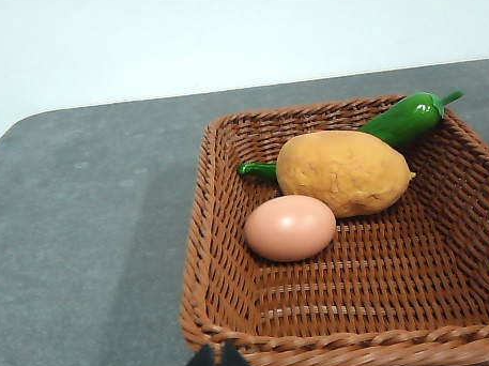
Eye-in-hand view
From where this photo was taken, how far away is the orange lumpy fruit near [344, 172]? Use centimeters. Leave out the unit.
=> 32.6
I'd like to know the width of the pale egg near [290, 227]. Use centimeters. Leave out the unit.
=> 4.3
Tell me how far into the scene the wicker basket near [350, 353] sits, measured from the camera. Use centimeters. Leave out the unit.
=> 19.2
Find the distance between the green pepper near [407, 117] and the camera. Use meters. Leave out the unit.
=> 0.367
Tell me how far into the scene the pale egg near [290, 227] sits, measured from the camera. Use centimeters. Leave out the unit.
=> 30.6
